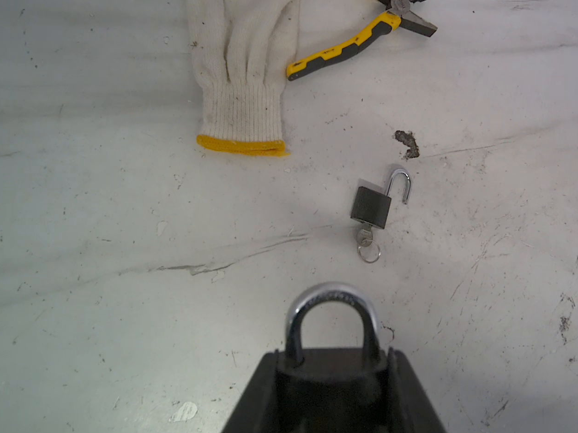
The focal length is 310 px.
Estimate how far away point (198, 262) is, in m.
0.24
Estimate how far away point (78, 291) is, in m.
0.22
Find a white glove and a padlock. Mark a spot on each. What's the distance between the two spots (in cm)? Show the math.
White glove: pixel (242, 4), depth ≈ 26.3 cm
Padlock: pixel (331, 382), depth ≈ 7.8 cm
Offset across the image ≈ 20.9 cm
Depth offset = 26.3 - 7.8 = 18.5 cm
Total distance = √(offset across the image² + depth offset²) = √(20.9² + 18.5²) = 27.9 cm
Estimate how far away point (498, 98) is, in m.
0.34
